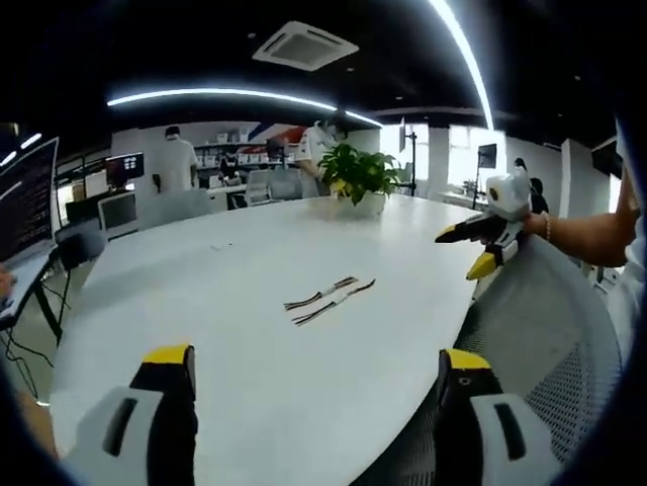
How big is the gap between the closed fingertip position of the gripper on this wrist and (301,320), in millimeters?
188

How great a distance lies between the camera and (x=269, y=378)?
20.4 centimetres

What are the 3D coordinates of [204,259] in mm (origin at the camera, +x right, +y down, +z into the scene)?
(-308, 23, 504)

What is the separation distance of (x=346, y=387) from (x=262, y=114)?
21.110ft

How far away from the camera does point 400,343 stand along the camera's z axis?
25.3cm

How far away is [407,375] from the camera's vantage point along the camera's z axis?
0.666 ft

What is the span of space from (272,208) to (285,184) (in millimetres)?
2156

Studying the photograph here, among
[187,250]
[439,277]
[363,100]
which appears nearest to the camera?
[439,277]

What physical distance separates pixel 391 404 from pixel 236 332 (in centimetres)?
22.1

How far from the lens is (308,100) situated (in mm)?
4309

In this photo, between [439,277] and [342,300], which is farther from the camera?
[439,277]

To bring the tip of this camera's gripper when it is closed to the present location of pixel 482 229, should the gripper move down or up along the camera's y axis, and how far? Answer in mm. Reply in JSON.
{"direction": "up", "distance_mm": 87}

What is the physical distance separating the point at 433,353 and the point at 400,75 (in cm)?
470.3

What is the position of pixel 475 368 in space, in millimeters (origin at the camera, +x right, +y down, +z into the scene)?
(74, 56, 71)

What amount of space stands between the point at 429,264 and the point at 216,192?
10.706ft

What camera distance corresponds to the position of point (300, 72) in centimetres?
303.6

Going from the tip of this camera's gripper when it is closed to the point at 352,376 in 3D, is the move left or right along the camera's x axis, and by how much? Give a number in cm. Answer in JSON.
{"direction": "right", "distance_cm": 3.7}

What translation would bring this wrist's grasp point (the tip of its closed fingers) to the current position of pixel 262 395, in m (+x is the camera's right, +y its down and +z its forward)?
(-0.059, 0.100, 0.056)

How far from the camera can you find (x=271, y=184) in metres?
3.15

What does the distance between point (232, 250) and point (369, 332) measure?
444mm

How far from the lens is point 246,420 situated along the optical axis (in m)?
0.15

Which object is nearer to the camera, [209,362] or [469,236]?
[209,362]

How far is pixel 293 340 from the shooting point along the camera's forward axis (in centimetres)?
26.3

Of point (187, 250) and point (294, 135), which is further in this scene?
point (294, 135)

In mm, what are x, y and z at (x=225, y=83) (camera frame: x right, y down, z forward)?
(-1918, -3350, 2969)

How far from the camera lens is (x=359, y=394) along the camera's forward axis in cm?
18.5

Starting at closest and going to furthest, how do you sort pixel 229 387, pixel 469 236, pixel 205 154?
1. pixel 229 387
2. pixel 469 236
3. pixel 205 154
